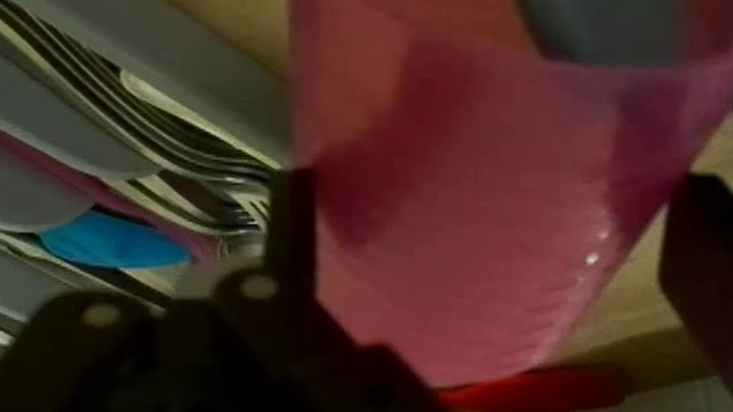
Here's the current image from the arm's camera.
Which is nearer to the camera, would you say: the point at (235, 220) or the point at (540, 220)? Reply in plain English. That would be the point at (540, 220).
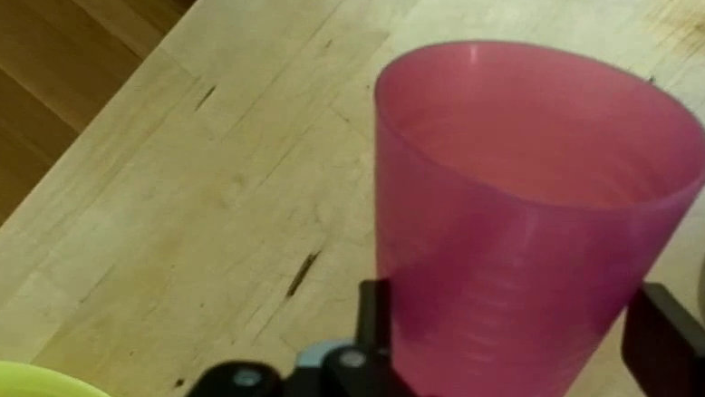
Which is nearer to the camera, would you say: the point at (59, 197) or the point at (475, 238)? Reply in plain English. That would be the point at (475, 238).
